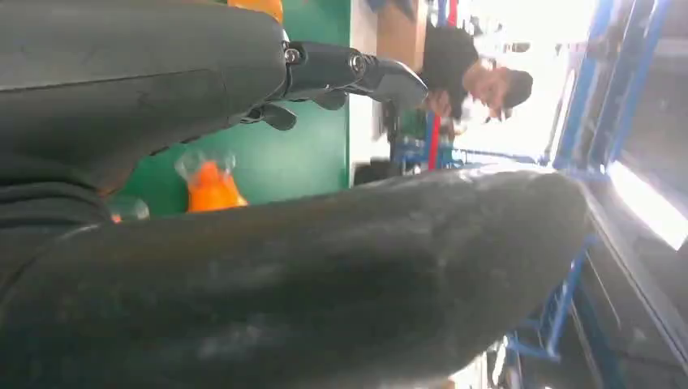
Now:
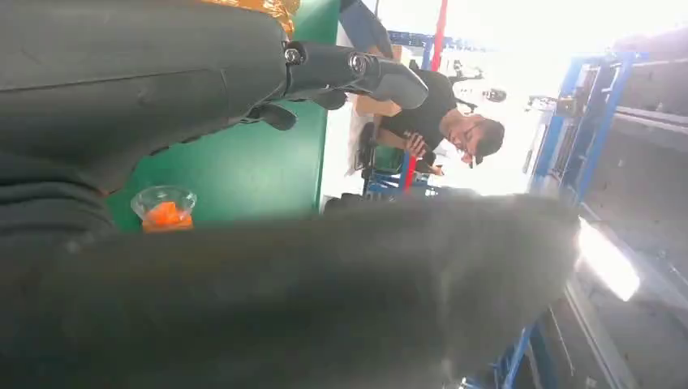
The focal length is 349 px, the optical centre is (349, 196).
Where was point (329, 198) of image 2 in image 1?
[358, 165]
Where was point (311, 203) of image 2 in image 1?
[341, 169]
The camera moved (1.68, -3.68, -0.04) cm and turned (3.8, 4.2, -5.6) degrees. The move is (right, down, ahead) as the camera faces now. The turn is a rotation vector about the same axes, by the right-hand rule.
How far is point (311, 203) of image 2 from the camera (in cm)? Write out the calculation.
In image 1: (341, 169)
Lens distortion: small
With the camera's turn undone = (341, 169) rotated by (-3.8, -4.2, 5.6) degrees = (317, 190)
Disparity in y = 190 − 203 = -13 px
Pixels from centre = 190 − 196 = -6 px
Depth = (focal length × move down − pixels from centre × move ahead) ÷ disparity = (349 × (-3.68) − (-6) × (-0.04)) ÷ (-13) = (-1284.32 − 0.24) ÷ (-13) = -1284.56 ÷ (-13) = 98.8 cm
